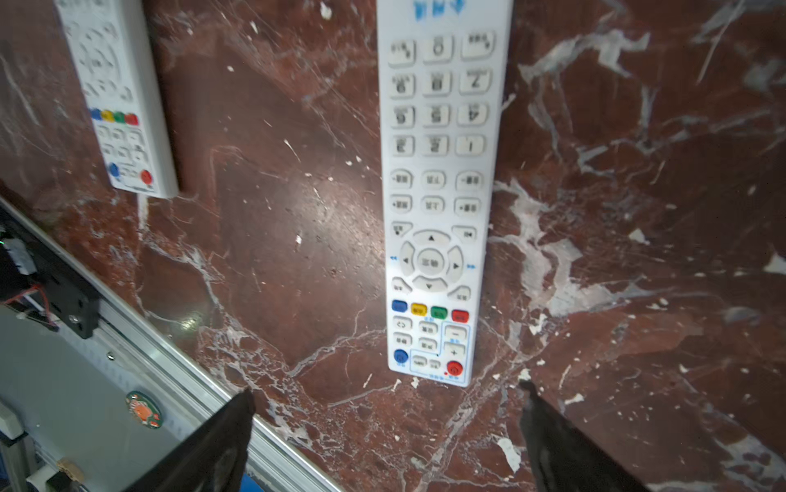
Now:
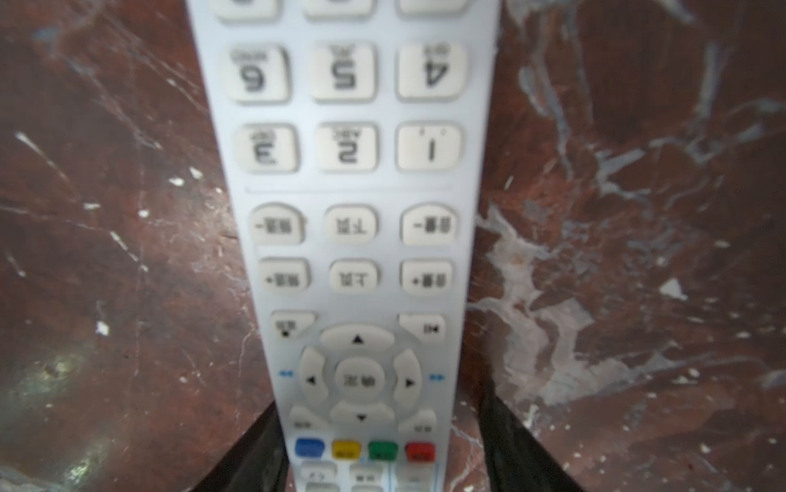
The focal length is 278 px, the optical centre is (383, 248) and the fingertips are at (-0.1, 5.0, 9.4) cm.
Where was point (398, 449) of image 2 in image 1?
[447, 313]
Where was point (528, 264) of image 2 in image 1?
[536, 214]
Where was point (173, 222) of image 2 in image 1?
[343, 184]
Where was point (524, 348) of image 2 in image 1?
[535, 271]
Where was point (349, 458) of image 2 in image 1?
[420, 314]
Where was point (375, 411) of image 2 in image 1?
[436, 283]
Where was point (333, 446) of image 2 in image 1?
[411, 306]
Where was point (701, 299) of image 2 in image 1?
[661, 245]
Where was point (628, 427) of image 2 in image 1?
[615, 341]
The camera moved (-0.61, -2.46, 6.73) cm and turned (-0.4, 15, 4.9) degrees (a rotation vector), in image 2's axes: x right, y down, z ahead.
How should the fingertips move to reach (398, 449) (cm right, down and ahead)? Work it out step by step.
Same point in image 1: (447, 313)
Lens distortion: small
Without the rotation = (447, 313) rotated by (0.4, -15, -4.9) degrees = (378, 307)
Parallax in y = 307 - 449 = -142 px
Pixels from centre = 307 - 248 = 59 px
Depth = (focal length · move down - pixels from centre · move ahead) / parallax = (278 · (-2.46) - 59 · 6.73) / (-142) = (-683.88 - 397.07) / (-142) = -1080.95 / (-142) = 7.6 cm
Right of the camera ≈ 0.4 cm
Down from the camera ≈ 5.2 cm
From the fingertips = (right, down, depth) - fingertips = (0.4, 5.2, 7.6) - (-0.1, 5.0, 9.4) = (0.5, 0.2, -1.8) cm
Would the fingertips close on that exact spot? yes
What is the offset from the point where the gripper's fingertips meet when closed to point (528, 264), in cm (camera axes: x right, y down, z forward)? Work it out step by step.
Same point in image 1: (536, 214)
Lens distortion: small
Without the rotation = (536, 214) rotated by (0.4, -15, -4.9) degrees = (449, 207)
Parallax in x = 449 - 528 = -79 px
Pixels from centre = 449 - 383 = 66 px
Depth = (focal length · move right - pixels from centre · move ahead) / parallax = (278 · (-0.61) - 66 · 6.73) / (-79) = (-169.58 - 444.18) / (-79) = -613.76 / (-79) = 7.8 cm
Right of the camera = (x - centre x) · depth / focal length = (528 - 383) · 7.8 / 278 = 4.1 cm
Down from the camera = (y - centre y) · depth / focal length = (264 - 248) · 7.8 / 278 = 0.4 cm
From the fingertips = (right, down, depth) - fingertips = (4.1, 0.4, 7.8) - (-0.1, 5.0, 9.4) = (4.2, -4.6, -1.6) cm
Would the fingertips close on that exact spot? no
